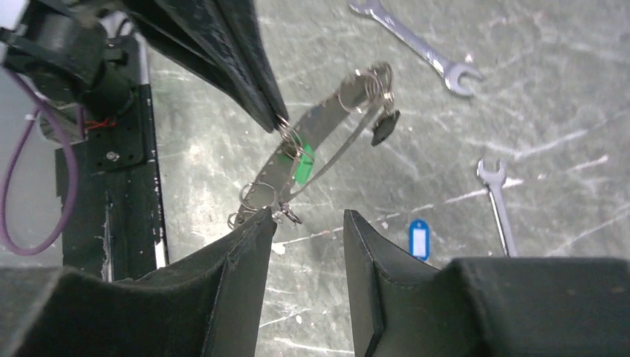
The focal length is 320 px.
If the camera were focused on the silver spanner at 452,70, would switching to the green tag at 304,166 mean focusing farther away?
No.

To touch the green tag at 304,166, would the camera have to travel farther than the silver spanner at 452,70 is from it?
No.

Which of the silver spanner at 452,70 or the green tag at 304,166 would a wiper moving upward from the image's bottom border reach sooner?
The green tag.

If the silver spanner at 452,70 had been mistakenly moved to exactly where the green tag at 304,166 is, which way would it need to go back in the image, left or right?
Right.

In a mirror-image copy of this photo, is the silver spanner at 452,70 to the right or left of the green tag at 304,166?
Left.

Reading the picture as a north-up map, is the silver spanner at 452,70 further north than the green tag at 304,166?
Yes.

